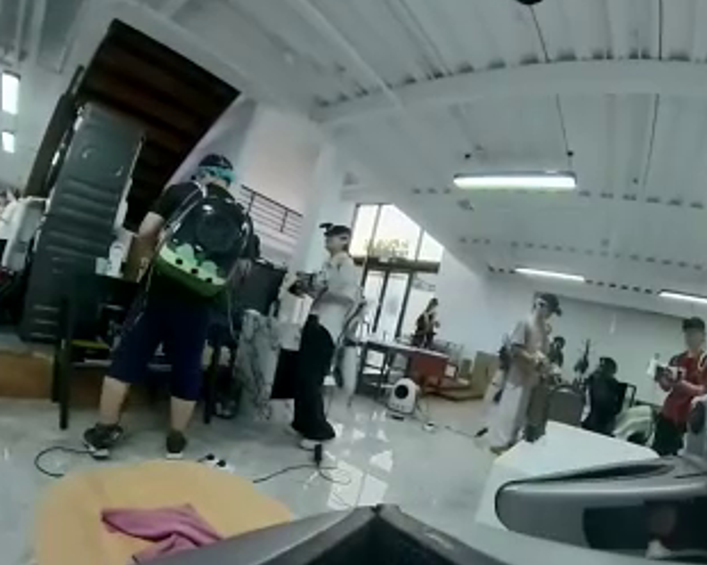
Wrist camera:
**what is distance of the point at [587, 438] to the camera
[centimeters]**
155.7 cm

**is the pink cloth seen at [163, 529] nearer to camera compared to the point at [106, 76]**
Yes

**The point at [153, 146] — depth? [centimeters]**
315.2 cm

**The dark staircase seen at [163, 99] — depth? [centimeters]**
282.1 cm

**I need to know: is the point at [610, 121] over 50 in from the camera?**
Yes

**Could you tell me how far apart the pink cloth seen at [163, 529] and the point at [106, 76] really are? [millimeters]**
3401 mm

